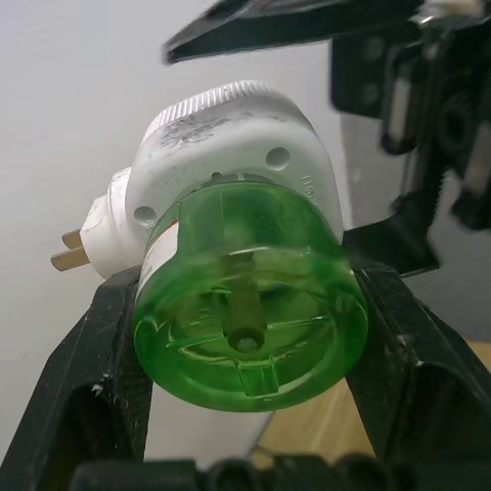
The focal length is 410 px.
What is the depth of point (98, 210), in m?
0.110
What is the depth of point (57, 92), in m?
0.282
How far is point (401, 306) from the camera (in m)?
0.071
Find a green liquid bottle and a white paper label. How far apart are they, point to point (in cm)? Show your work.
Green liquid bottle: at (251, 317), depth ≈ 7.0 cm
White paper label: at (162, 251), depth ≈ 7.5 cm
Difference across the image ≈ 2.0 cm
Depth difference = 7.5 - 7.0 = 0.5 cm
Total distance = sqrt(difference across the image^2 + depth difference^2) = sqrt(2.0^2 + 0.5^2) = 2.1 cm
